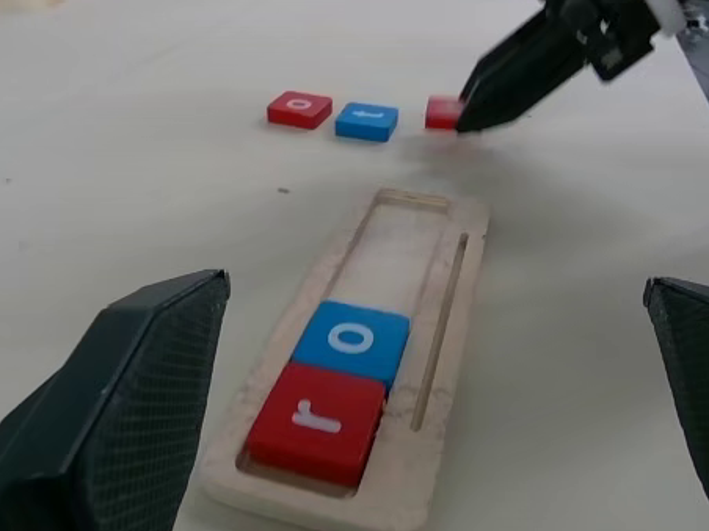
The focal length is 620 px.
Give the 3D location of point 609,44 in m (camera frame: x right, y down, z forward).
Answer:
(0.119, -0.104, 0.279)

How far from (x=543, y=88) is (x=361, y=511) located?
0.777ft

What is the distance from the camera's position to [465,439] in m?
0.19

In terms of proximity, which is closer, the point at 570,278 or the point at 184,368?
the point at 184,368

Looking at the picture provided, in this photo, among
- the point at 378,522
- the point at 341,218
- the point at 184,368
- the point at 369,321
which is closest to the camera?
the point at 184,368

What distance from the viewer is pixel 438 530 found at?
6.44 inches

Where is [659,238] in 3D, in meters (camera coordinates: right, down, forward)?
(0.146, -0.013, 0.285)

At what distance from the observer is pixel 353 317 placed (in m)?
0.21

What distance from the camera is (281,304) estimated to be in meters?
0.23

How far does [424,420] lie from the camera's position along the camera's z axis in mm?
186

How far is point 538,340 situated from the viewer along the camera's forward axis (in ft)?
0.74

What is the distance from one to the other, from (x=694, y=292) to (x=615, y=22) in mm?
228

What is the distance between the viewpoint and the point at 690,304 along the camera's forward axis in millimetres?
87

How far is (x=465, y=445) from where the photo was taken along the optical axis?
185 mm

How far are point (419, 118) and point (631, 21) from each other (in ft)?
0.50

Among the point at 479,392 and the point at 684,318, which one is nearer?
the point at 684,318

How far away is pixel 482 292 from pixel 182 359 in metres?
0.18

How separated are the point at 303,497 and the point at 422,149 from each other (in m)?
0.24

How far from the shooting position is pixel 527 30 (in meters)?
0.31

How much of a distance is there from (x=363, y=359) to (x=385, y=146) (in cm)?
19.2

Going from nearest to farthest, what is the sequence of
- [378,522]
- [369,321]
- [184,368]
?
[184,368], [378,522], [369,321]

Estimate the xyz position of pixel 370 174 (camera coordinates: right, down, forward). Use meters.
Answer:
(0.009, -0.048, 0.330)

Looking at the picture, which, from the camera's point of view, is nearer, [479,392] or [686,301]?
[686,301]
